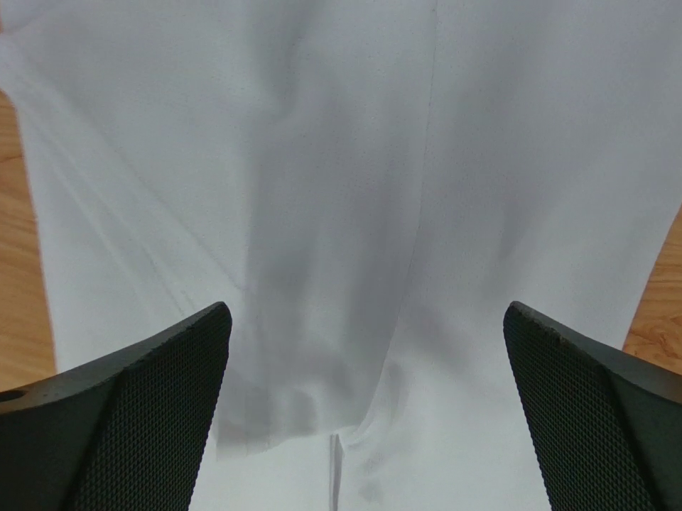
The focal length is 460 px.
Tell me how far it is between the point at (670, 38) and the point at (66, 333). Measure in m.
About 0.239 metres.
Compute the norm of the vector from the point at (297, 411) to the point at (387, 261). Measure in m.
Roughly 0.078 metres in a straight line.
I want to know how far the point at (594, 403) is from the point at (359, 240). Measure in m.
Estimated: 0.097 metres.
